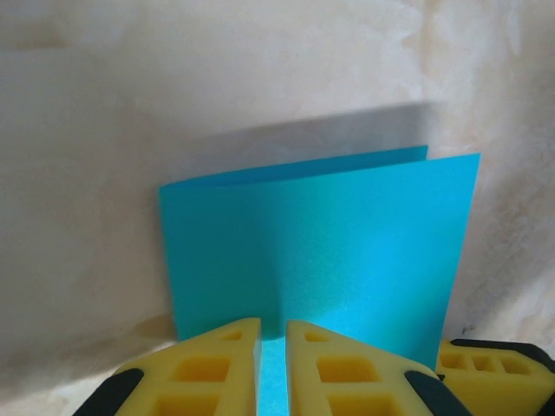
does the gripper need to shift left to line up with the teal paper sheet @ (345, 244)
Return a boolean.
false

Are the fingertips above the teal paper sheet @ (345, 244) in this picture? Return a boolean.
False.

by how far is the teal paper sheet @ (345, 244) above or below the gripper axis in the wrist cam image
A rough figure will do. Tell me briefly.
Target offset 2 cm up.

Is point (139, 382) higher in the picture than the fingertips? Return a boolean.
False.

